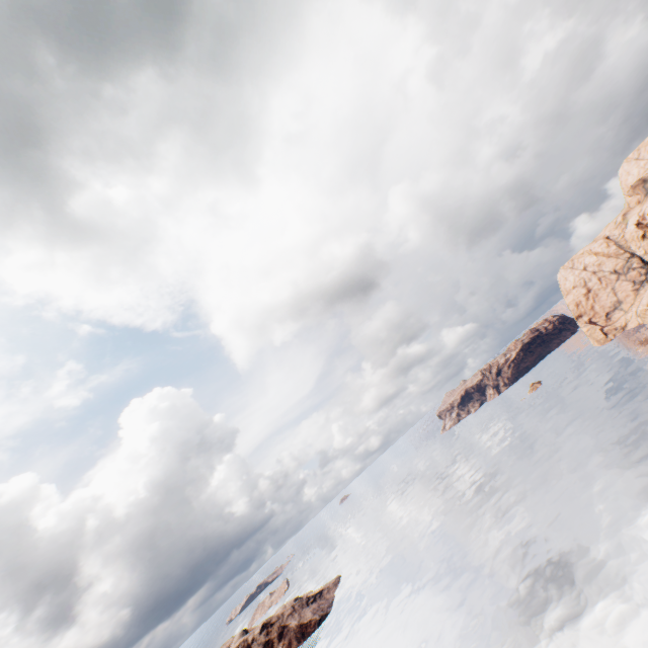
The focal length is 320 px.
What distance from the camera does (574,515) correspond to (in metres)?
49.7

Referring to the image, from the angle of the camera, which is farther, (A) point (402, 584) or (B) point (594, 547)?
(A) point (402, 584)

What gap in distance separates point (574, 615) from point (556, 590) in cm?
484

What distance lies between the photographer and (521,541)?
5419 centimetres

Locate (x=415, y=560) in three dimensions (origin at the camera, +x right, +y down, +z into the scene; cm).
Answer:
(2247, 5796, 7944)

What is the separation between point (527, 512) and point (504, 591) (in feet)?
57.8

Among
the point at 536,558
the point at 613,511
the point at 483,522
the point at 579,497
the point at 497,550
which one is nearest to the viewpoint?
the point at 613,511

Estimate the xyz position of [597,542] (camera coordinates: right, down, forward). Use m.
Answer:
(35.56, 28.33, 42.06)

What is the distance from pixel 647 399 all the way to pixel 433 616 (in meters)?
55.8

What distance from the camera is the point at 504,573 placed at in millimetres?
50656

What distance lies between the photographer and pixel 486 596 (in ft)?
162

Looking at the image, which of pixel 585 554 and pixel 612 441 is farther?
pixel 612 441

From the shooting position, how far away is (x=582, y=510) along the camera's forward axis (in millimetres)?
49219

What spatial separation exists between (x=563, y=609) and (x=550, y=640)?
3955 millimetres

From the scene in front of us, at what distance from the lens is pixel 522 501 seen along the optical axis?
64.5m

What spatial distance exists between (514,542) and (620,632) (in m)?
25.9

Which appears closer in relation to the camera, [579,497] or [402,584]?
[579,497]

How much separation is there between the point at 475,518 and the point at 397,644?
30184 millimetres

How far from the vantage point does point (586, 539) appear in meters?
43.9

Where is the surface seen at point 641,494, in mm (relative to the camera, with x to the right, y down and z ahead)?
(42371, 22774, 43250)

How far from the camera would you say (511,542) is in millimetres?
56062

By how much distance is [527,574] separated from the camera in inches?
1842

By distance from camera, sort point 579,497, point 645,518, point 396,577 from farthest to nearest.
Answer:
point 396,577 → point 579,497 → point 645,518
